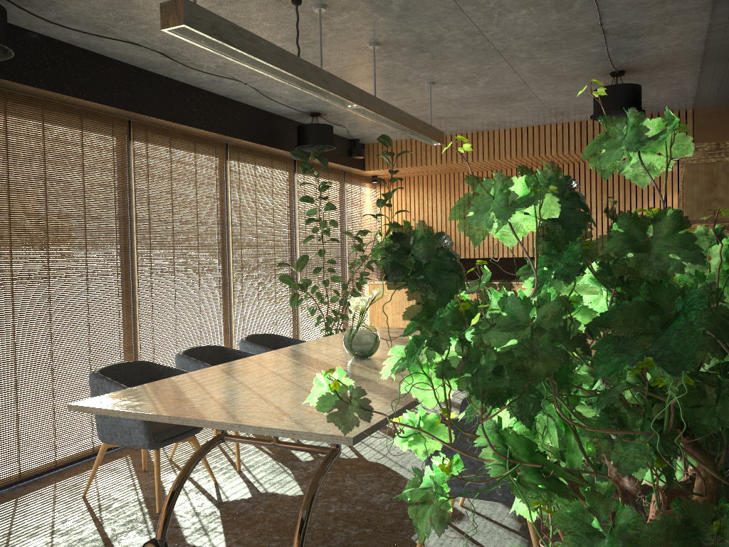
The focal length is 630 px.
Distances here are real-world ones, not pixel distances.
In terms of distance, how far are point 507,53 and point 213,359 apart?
383 centimetres

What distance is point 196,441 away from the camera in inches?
190

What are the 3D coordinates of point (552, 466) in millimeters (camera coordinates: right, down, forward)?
(250, 256, 838)

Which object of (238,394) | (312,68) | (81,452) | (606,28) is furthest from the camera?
(81,452)

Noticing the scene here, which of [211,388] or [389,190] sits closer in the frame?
[211,388]

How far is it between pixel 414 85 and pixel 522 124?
2.79m

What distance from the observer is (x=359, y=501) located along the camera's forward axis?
4.45m

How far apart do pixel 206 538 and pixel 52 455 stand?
204 centimetres

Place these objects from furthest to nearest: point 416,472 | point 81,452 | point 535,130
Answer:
point 535,130
point 81,452
point 416,472

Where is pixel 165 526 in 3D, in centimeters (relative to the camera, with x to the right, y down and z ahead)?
(-114, 144, 360)

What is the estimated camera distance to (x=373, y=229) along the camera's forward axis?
1090cm

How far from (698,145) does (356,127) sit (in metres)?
5.93

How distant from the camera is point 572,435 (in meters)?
0.92

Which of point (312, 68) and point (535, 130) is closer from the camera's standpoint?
point (312, 68)

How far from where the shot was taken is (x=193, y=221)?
6771 mm

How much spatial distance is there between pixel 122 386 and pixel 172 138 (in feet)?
9.91

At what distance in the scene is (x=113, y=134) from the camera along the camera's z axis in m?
5.80

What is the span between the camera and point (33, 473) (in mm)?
5043

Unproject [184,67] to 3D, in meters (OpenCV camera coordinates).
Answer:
(-1.65, -1.89, 5.80)

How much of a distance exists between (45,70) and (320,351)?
3.10 metres

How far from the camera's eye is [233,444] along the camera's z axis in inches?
231

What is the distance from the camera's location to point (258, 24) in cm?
477

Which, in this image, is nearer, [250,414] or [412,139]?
[250,414]
